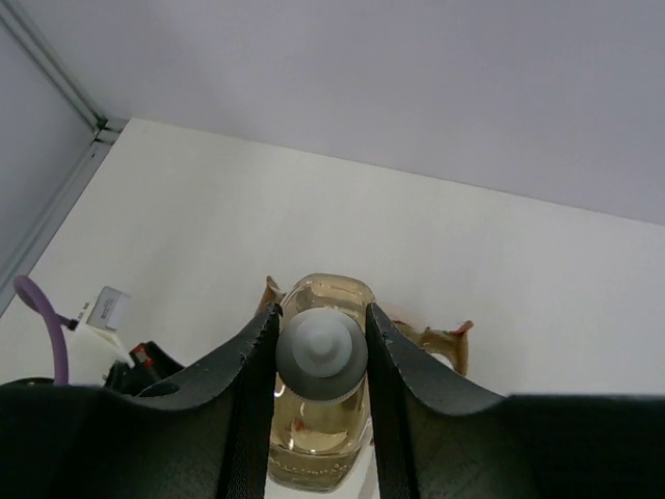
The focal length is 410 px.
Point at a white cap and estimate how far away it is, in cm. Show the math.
Position in the image: (322, 348)
Edges: (321, 308), (321, 400)
Span in pixels = 400 − 308 = 92 px
Actual span ≈ 2.7 cm
Depth = focal length × actual span ÷ span in pixels = 410 × 2.7 ÷ 92 = 12.0 cm
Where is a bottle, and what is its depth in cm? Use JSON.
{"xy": [319, 431], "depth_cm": 16.4}
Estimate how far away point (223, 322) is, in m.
0.57
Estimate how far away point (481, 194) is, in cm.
63.8
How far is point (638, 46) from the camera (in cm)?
38.3
